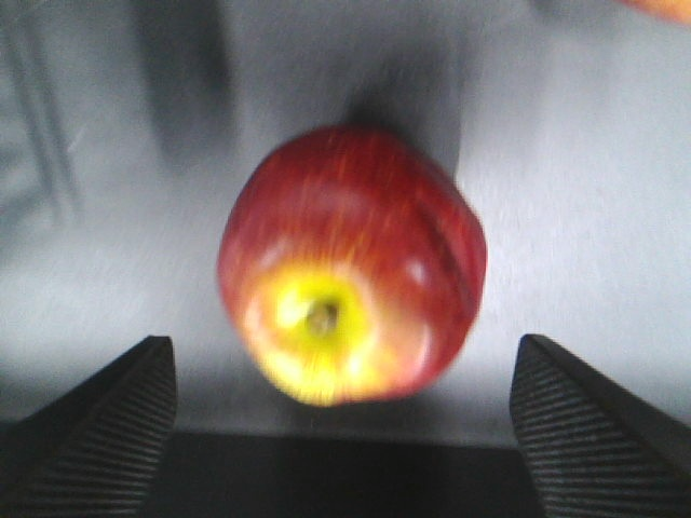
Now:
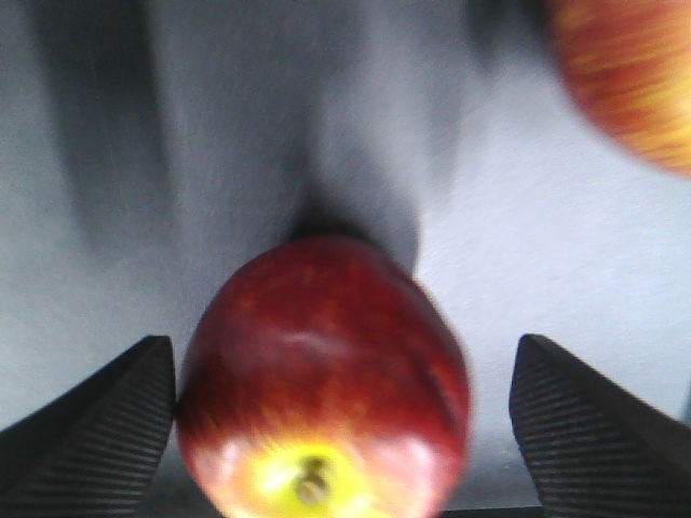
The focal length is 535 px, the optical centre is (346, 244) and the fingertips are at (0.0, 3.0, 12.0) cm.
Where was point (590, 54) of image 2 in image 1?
out of view
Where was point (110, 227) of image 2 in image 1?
[183, 138]
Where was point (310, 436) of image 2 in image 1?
[318, 263]
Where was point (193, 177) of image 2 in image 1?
[251, 84]
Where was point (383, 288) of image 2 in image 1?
[398, 154]
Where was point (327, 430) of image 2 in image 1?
[333, 258]
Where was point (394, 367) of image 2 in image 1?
[397, 210]
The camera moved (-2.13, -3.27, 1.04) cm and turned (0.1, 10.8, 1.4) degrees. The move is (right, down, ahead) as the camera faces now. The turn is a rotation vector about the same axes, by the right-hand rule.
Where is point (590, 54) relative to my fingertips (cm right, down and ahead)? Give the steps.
Same point in image 1: out of view, so can't triangulate
Depth ≈ 10.4 cm
Right of the camera = (x − centre x) × depth / focal length = (590 − 346) × 10.4 / 535 = 4.7 cm
Down from the camera = (y − centre y) × depth / focal length = (54 − 244) × 10.4 / 535 = -3.7 cm
Offset = (right, down, depth) − fingertips = (4.7, -3.7, 10.4) − (0.0, 3.0, 12.0) = (4.7, -6.7, -1.6) cm
Between the fingers? no
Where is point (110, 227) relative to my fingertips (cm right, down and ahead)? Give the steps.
Same point in image 1: (183, 138)
Lens distortion: small
With the camera's turn undone = (183, 138) rotated by (-0.1, -10.8, -1.4) degrees = (62, 136)
Shift in y = 136 − 227 = -91 px
Pixels from centre = 136 − 244 = -108 px
Depth = (focal length × move down − pixels from centre × move ahead) / shift = (535 × (-3.27) − (-108) × 1.04) / (-91) = (-1749.45 − (-112.32)) / (-91) = -1637.13 / (-91) = 18.0 cm
Right of the camera = (x − centre x) × depth / focal length = (110 − 346) × 18.0 / 535 = -7.9 cm
Down from the camera = (y − centre y) × depth / focal length = (227 − 244) × 18.0 / 535 = -0.6 cm
Offset = (right, down, depth) − fingertips = (-7.9, -0.6, 18.0) − (0.0, 3.0, 12.0) = (-7.9, -3.6, 6.0) cm
Between the fingers? no
